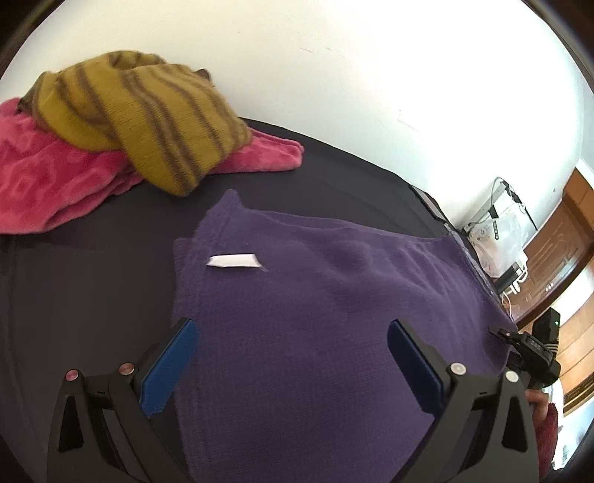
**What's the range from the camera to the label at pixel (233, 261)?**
6.5 inches.

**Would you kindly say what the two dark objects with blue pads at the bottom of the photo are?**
They appear to be the fingers of a gripper.

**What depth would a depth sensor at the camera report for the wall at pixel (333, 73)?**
14.9 inches.

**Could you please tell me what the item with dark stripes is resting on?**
It is resting partly on a pink cloth, on top of the black surface.

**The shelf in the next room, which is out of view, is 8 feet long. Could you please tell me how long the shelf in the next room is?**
The shelf in the next room is 8 feet long.

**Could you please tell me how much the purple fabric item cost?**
I'm sorry, but the photo doesn't show what the purple fabric item cost.

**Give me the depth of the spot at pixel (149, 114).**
5.8 inches.

